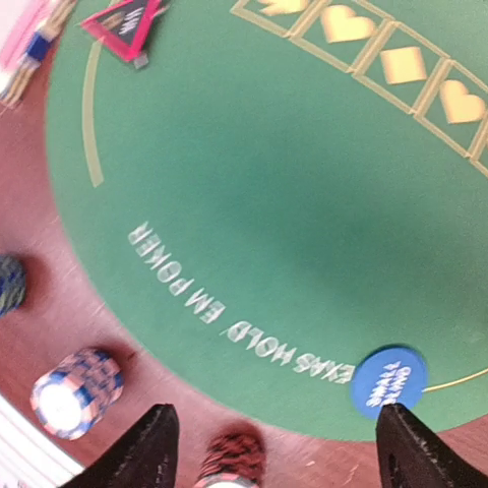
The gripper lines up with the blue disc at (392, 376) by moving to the right.
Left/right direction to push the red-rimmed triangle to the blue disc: right.
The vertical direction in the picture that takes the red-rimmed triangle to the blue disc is down.
